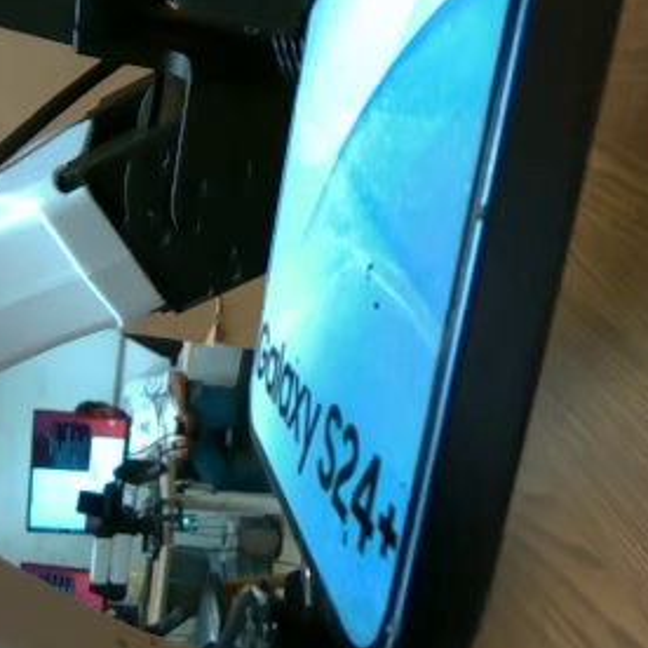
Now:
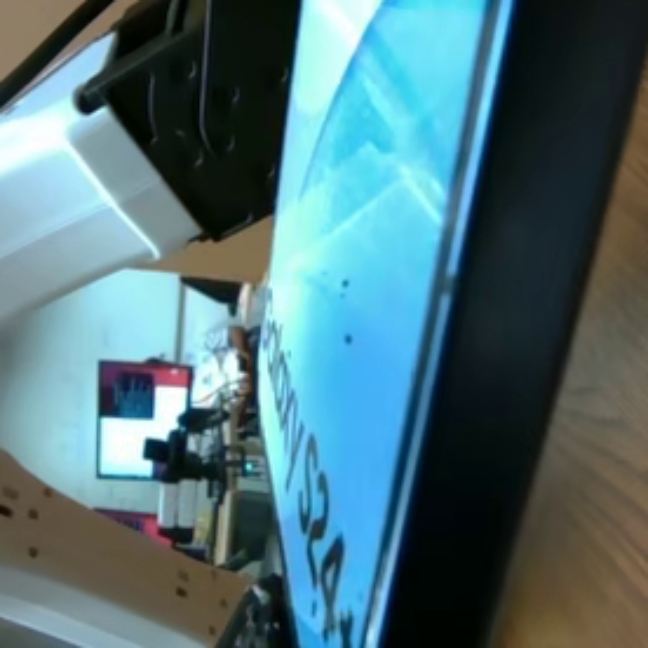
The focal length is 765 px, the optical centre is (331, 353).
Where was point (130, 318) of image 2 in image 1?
[68, 368]
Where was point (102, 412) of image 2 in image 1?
[35, 462]
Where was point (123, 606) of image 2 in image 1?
out of view
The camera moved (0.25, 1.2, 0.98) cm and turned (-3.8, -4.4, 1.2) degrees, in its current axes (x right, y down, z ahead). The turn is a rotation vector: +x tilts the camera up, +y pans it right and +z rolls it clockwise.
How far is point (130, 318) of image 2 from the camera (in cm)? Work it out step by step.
Same point in image 1: (68, 368)
Lens distortion: small
With the camera's turn undone = (68, 368) rotated by (3.8, 4.4, -1.2) degrees = (132, 322)
Parallax in y = 322 - 318 = 4 px, too small to triangulate
Depth ≈ 364.7 cm
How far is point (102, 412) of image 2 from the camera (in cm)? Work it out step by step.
Same point in image 1: (35, 462)
Lens distortion: small
With the camera's turn undone = (35, 462) rotated by (3.8, 4.4, -1.2) degrees = (104, 414)
Parallax in x = 104 - 102 = 2 px, too small to triangulate
Depth ≈ 328.3 cm
